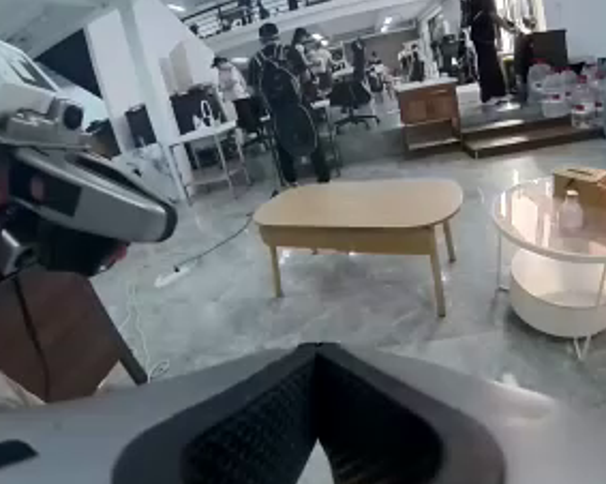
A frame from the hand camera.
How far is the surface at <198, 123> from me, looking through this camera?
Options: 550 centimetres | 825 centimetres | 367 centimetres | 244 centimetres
367 centimetres
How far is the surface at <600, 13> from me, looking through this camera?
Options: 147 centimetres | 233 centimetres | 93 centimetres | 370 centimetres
233 centimetres
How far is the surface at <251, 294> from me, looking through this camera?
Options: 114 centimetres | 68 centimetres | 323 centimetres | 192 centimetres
192 centimetres
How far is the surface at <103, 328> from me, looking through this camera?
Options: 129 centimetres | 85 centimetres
129 centimetres
